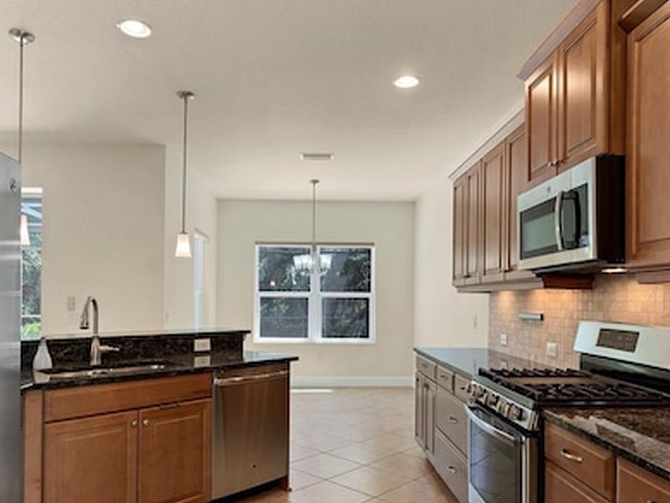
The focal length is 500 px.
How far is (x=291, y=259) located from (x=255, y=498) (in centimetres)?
457

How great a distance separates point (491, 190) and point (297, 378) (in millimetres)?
4636

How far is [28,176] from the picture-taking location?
4.87 metres

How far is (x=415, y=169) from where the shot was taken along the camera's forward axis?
18.8 ft

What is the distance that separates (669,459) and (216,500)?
262 centimetres

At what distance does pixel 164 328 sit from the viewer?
4.85m

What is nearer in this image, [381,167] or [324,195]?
[381,167]

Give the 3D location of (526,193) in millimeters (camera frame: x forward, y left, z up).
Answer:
(2663, -996, 291)

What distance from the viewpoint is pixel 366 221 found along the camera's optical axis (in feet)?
24.8

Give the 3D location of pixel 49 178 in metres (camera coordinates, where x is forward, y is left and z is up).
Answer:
(4.90, 2.73, 0.68)

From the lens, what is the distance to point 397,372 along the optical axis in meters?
7.37

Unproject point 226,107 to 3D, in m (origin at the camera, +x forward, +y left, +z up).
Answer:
(3.92, 0.82, 1.07)

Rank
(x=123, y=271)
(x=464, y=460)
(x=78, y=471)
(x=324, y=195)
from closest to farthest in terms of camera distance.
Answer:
(x=78, y=471) < (x=464, y=460) < (x=123, y=271) < (x=324, y=195)

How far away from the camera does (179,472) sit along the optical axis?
2.82 metres

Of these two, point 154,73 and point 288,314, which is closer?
point 154,73

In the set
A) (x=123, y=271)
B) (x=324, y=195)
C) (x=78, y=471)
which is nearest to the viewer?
(x=78, y=471)

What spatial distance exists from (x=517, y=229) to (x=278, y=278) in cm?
496

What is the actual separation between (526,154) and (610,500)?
6.36ft

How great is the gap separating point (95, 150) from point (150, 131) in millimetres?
812

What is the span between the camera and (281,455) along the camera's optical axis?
3413mm

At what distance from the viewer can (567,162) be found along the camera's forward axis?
7.47 feet

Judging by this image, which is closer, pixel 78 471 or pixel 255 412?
pixel 78 471

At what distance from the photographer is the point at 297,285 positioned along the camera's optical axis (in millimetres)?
7546
